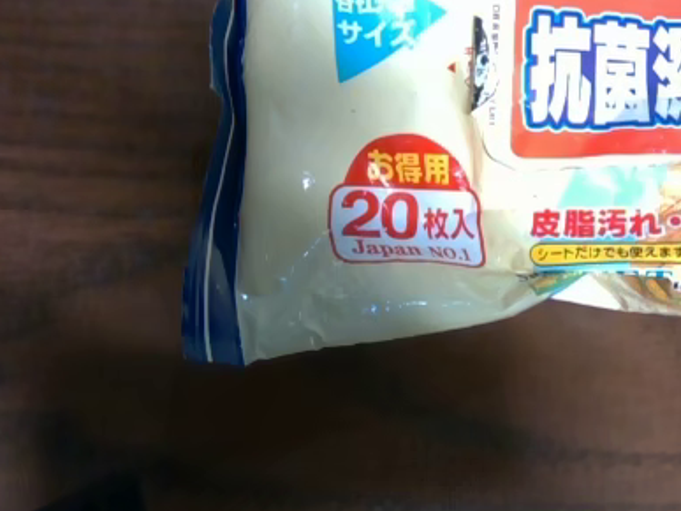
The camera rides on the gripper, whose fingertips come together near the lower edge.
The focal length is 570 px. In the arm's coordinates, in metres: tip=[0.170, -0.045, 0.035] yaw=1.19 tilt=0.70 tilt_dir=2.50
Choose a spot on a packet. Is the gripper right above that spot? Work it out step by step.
Packet: pixel (662, 148)
Spot straight below the gripper: (370, 479)
Offset right in the image ≈ 0.059 m
Offset up in the image ≈ 0.075 m
Image right, in the arm's axes = (cos(yaw), sin(yaw)) = (cos(1.19), sin(1.19)) = (0.372, 0.928)
Image up, in the arm's axes = (-sin(yaw), cos(yaw)) = (-0.928, 0.372)
Move = offset right × image right + offset up × image up = 0.059 × (0.372, 0.928) + 0.075 × (-0.928, 0.372) = (-0.048, 0.083) m
New position = tip + move = (0.170, -0.045) + (-0.048, 0.083) = (0.122, 0.038) m
Length of the move = √((-0.048)² + 0.083²) = 0.096 m
Lined up (within 0.02 m)? 0.096 ≥ 0.02, so no
